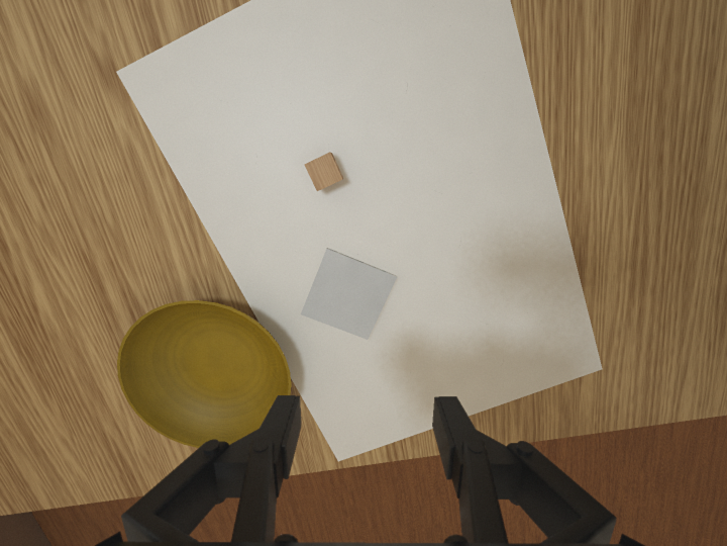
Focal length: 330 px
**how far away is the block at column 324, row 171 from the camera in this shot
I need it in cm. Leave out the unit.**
31.6

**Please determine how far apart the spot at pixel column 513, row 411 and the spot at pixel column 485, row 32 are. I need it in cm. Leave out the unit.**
42.5

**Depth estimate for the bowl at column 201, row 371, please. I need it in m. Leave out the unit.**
0.405

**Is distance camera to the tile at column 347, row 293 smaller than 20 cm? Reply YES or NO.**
NO

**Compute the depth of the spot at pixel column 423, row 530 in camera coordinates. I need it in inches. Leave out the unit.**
60.5

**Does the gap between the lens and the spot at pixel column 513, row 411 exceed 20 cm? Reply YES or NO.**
YES

